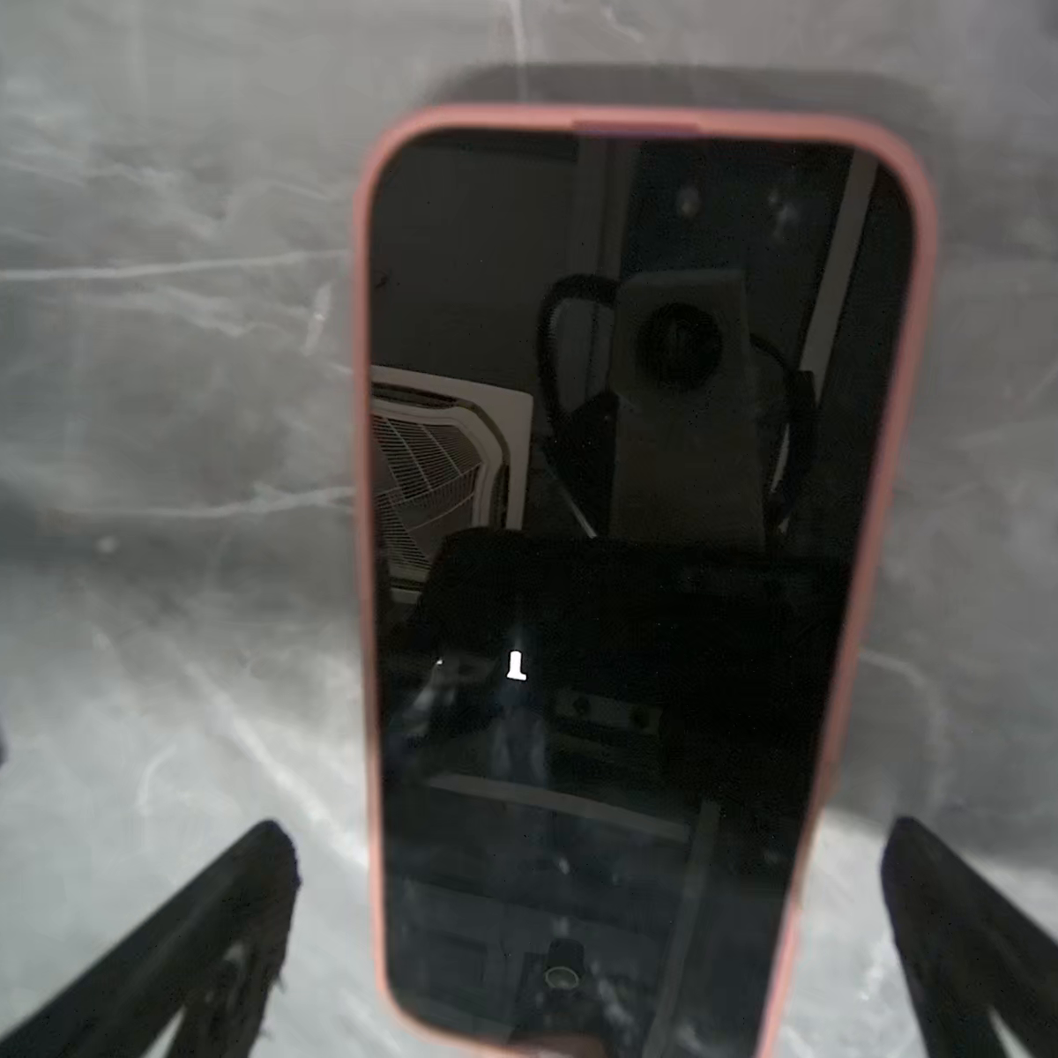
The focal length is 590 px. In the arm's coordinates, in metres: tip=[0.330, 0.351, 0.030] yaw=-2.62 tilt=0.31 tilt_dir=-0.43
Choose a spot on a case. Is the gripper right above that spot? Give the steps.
Case: pixel (914, 384)
Going straight down, the gripper lands at: (579, 820)
Gap right in the image ≈ 0.047 m
Gap up in the image ≈ 0.068 m
Image right, in the arm's axes = (cos(yaw), sin(yaw)) = (cos(-2.62), sin(-2.62)) = (-0.867, -0.498)
Image up, in the arm's axes = (-sin(yaw), cos(yaw)) = (0.498, -0.867)
Move = gap right × image right + gap up × image up = 0.047 × (-0.867, -0.498) + 0.068 × (0.498, -0.867) = (-0.007, -0.082) m
Goal = tip + move = (0.330, 0.351) + (-0.007, -0.082) = (0.323, 0.269) m
Length of the move = √((-0.007)² + (-0.082)²) = 0.082 m
Lined up (within 0.02 m)? 0.082 ≥ 0.02, so no
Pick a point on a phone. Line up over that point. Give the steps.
Phone: pixel (621, 549)
Going straight down, the gripper lands at: (579, 820)
Gap right in the image ≈ 0.007 m
Gap up in the image ≈ 0.044 m
Image right, in the arm's axes = (cos(yaw), sin(yaw)) = (cos(-2.62), sin(-2.62)) = (-0.867, -0.498)
Image up, in the arm's axes = (-sin(yaw), cos(yaw)) = (0.498, -0.867)
Move = gap right × image right + gap up × image up = 0.007 × (-0.867, -0.498) + 0.044 × (0.498, -0.867) = (0.016, -0.042) m
Goal = tip + move = (0.330, 0.351) + (0.016, -0.042) = (0.346, 0.309) m
Length of the move = √(0.016² + (-0.042)²) = 0.045 m
Lined up before the move (within 0.02 m)? 0.045 ≥ 0.02, so no
